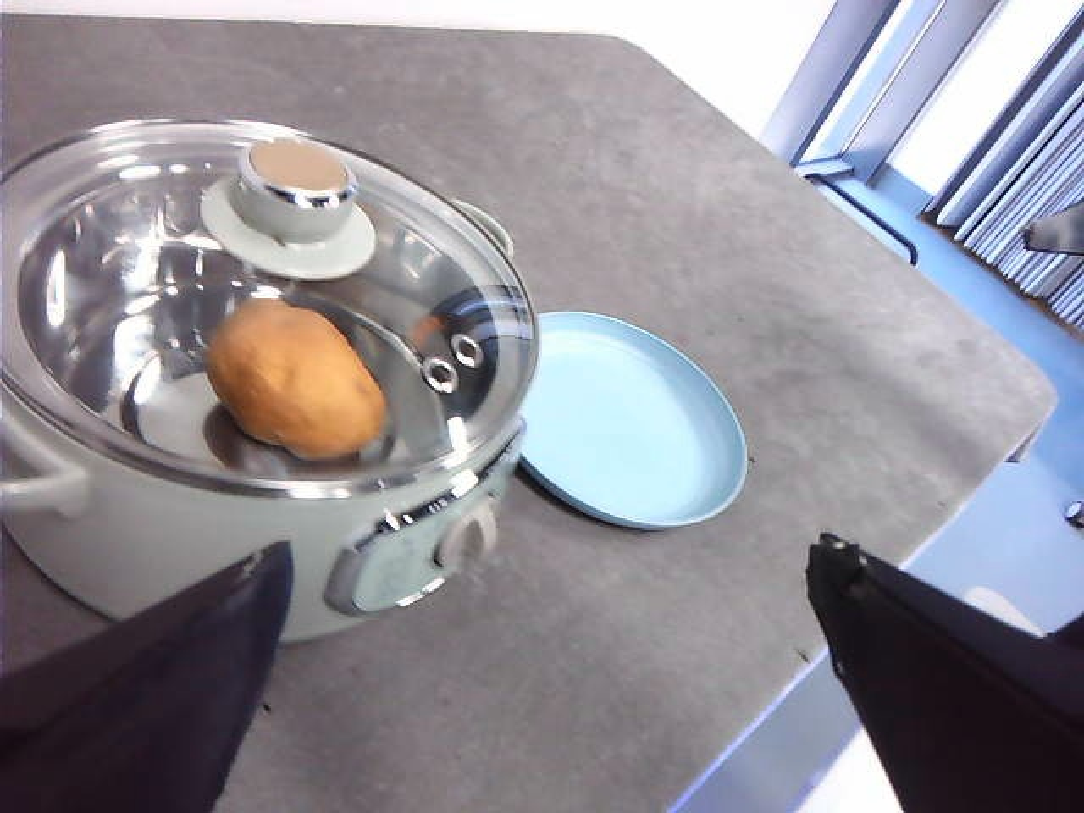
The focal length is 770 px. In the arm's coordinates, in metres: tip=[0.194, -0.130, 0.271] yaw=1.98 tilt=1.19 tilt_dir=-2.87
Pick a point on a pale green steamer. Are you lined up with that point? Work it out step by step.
Pale green steamer: pixel (153, 542)
Where the gripper would land, going straight down: below the image
Gap right in the image ≈ -0.101 m
Gap up in the image ≈ 0.097 m
Image right, in the arm's axes = (cos(yaw), sin(yaw)) = (cos(1.98), sin(1.98)) = (-0.398, 0.917)
Image up, in the arm's axes = (-sin(yaw), cos(yaw)) = (-0.917, -0.398)
Move = gap right × image right + gap up × image up = -0.101 × (-0.398, 0.917) + 0.097 × (-0.917, -0.398) = (-0.049, -0.131) m
Target = tip + move = (0.194, -0.130) + (-0.049, -0.131) = (0.145, -0.261) m
Distance to move = √((-0.049)² + (-0.131)²) = 0.140 m
Lined up (within 0.02 m)? 0.140 ≥ 0.02, so no
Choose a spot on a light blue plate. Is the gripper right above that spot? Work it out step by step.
Light blue plate: pixel (630, 422)
Where the gripper would land, going straight down: below the image
Gap right in the image ≈ 0.149 m
Gap up in the image ≈ 0.328 m
Image right, in the arm's axes = (cos(yaw), sin(yaw)) = (cos(1.98), sin(1.98)) = (-0.398, 0.917)
Image up, in the arm's axes = (-sin(yaw), cos(yaw)) = (-0.917, -0.398)
Move = gap right × image right + gap up × image up = 0.149 × (-0.398, 0.917) + 0.328 × (-0.917, -0.398) = (-0.360, 0.006) m
Target = tip + move = (0.194, -0.130) + (-0.360, 0.006) = (-0.166, -0.124) m
Distance to move = √((-0.360)² + 0.006²) = 0.360 m
Lined up (within 0.02 m)? 0.360 ≥ 0.02, so no
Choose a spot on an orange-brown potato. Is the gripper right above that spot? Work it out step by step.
Orange-brown potato: pixel (290, 376)
Where the gripper would land, going straight down: below the image
Gap right in the image ≈ -0.075 m
Gap up in the image ≈ 0.192 m
Image right, in the arm's axes = (cos(yaw), sin(yaw)) = (cos(1.98), sin(1.98)) = (-0.398, 0.917)
Image up, in the arm's axes = (-sin(yaw), cos(yaw)) = (-0.917, -0.398)
Move = gap right × image right + gap up × image up = -0.075 × (-0.398, 0.917) + 0.192 × (-0.917, -0.398) = (-0.146, -0.145) m
Target = tip + move = (0.194, -0.130) + (-0.146, -0.145) = (0.048, -0.275) m
Distance to move = √((-0.146)² + (-0.145)²) = 0.206 m
Lined up (within 0.02 m)? 0.206 ≥ 0.02, so no
